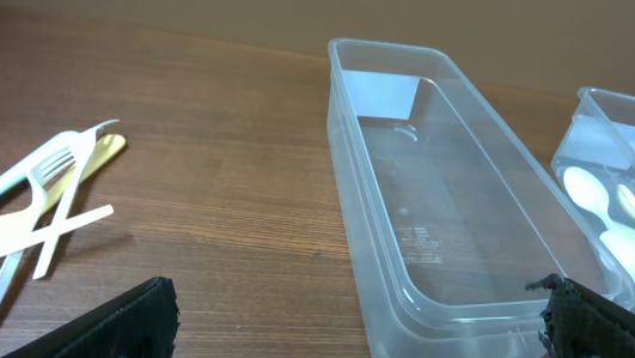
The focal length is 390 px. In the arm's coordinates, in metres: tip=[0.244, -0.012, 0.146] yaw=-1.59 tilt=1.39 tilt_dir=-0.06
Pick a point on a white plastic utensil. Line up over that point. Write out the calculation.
White plastic utensil: at (83, 145)
Going straight down, the gripper lands: below the image
Error right in the image ≈ -0.215 m
Error up in the image ≈ 0.213 m
Image right, in the arm's axes = (cos(yaw), sin(yaw)) = (cos(-1.59), sin(-1.59)) = (-0.019, -1.000)
Image up, in the arm's axes = (-sin(yaw), cos(yaw)) = (1.000, -0.019)
Move = error right · image right + error up · image up = -0.215 · (-0.019, -1.000) + 0.213 · (1.000, -0.019) = (0.217, 0.211) m
Goal = tip + move = (0.244, -0.012) + (0.217, 0.211) = (0.461, 0.199) m
Distance to move = √(0.217² + 0.211²) = 0.303 m
Already lined up (within 0.02 m)? 0.303 ≥ 0.02, so no
